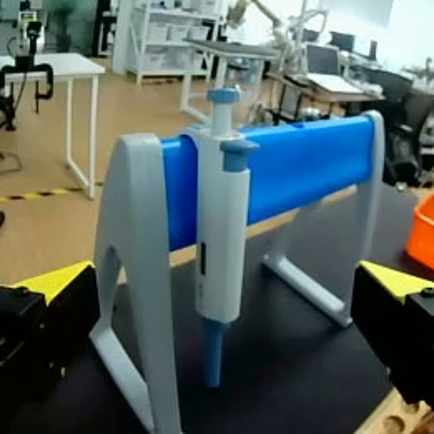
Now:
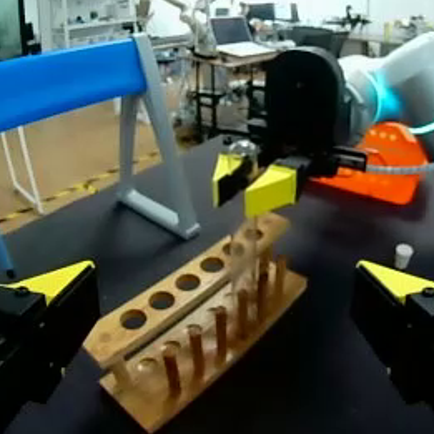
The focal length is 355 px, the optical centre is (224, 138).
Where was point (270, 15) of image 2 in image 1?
[348, 47]
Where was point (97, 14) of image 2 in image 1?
[181, 3]
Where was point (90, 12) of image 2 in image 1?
[175, 0]
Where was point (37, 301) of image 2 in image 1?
on the gripper
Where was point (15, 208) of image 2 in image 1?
[64, 184]
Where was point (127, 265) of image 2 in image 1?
[289, 352]
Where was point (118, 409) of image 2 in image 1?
out of view
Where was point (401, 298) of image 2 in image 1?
on the gripper
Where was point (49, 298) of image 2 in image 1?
on the gripper
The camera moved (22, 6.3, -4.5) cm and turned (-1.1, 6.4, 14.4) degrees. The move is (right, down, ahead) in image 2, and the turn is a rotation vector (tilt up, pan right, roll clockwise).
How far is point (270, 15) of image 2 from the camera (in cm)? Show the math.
Same point in image 1: (348, 47)
Lens distortion: too large to triangulate
Depth ≈ 572.4 cm
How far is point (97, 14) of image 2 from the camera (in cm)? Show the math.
Same point in image 1: (181, 3)
Lens distortion: too large to triangulate
Depth ≈ 448.9 cm
